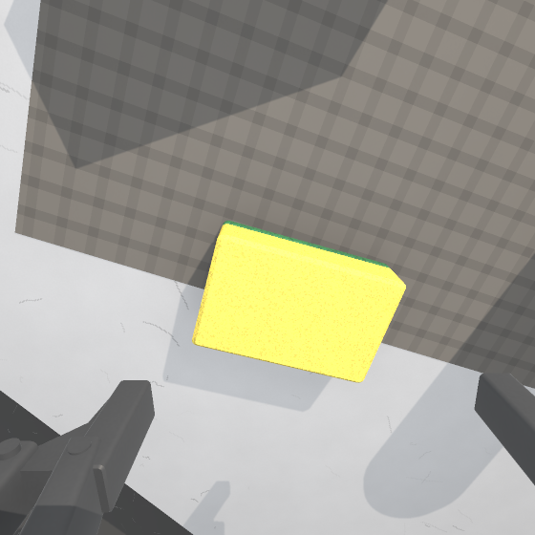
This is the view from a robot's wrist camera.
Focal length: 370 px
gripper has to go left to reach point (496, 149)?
no
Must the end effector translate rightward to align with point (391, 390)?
yes
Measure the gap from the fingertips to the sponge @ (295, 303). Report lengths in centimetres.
roughly 7.1 centimetres
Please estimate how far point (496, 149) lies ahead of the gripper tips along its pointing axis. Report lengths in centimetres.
roughly 9.8 centimetres
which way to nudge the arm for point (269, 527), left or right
left
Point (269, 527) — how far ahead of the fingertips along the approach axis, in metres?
roughly 0.112 metres
